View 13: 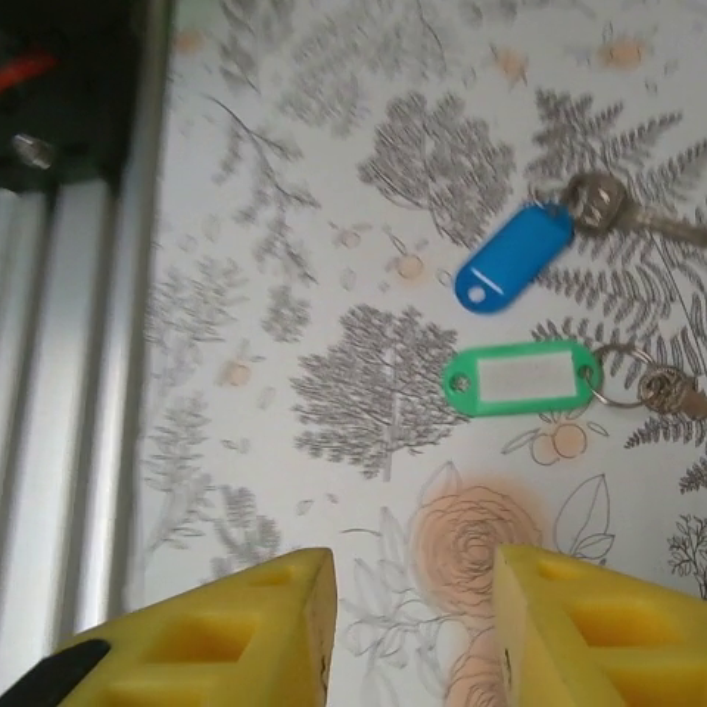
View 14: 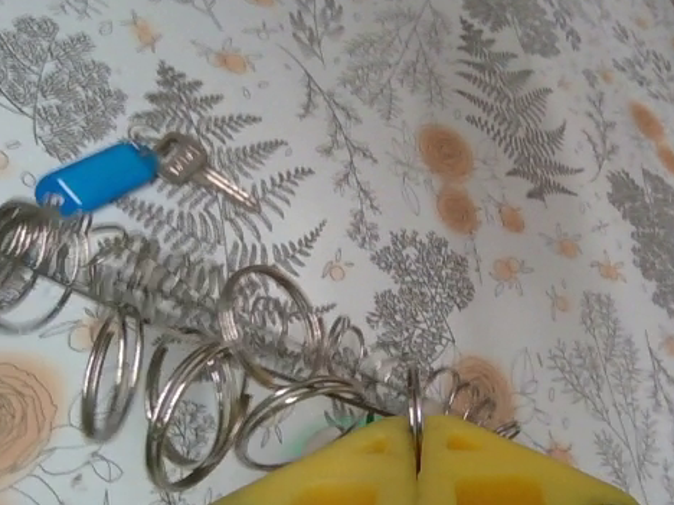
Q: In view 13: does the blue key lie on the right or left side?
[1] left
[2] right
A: 2
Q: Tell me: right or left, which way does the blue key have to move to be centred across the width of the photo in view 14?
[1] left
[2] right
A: 2
